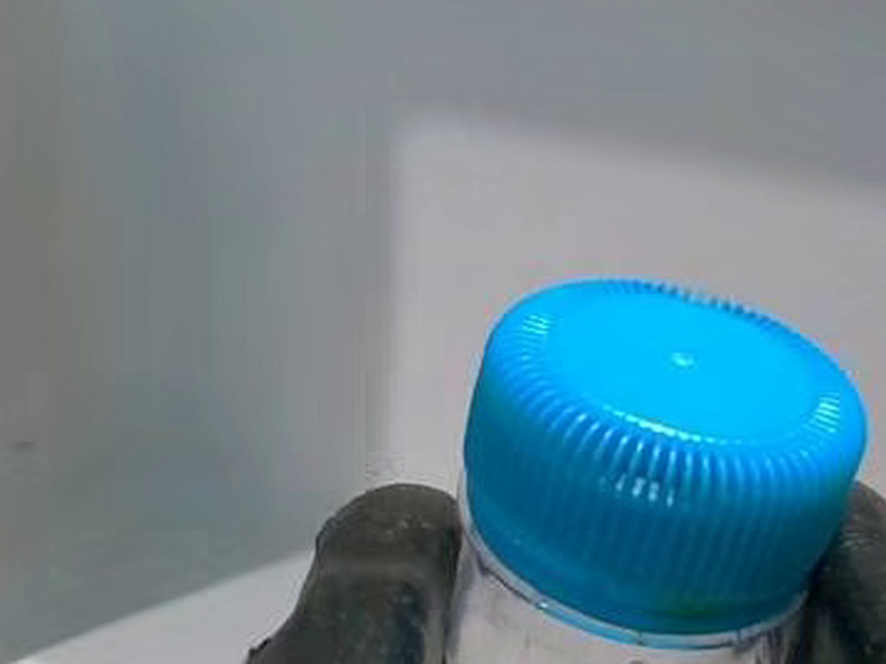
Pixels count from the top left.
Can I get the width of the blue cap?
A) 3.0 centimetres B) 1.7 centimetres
A
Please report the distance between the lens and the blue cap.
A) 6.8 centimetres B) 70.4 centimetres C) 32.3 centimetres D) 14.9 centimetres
A
